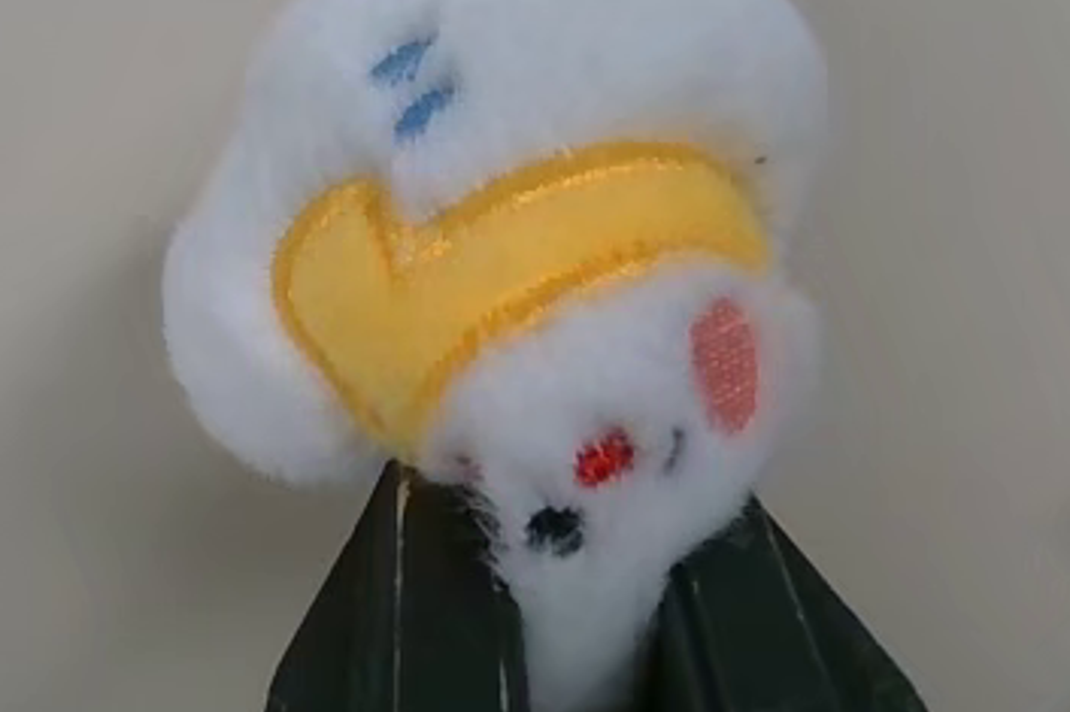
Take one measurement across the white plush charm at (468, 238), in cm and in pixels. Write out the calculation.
True span ≈ 4.4 cm
Edges: (246, 91), (772, 439)
Span in pixels = √((772 - 246)² + (439 - 91)²) = 631 px
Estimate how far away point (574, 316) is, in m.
0.071
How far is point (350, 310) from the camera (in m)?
0.080
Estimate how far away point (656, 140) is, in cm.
7.9
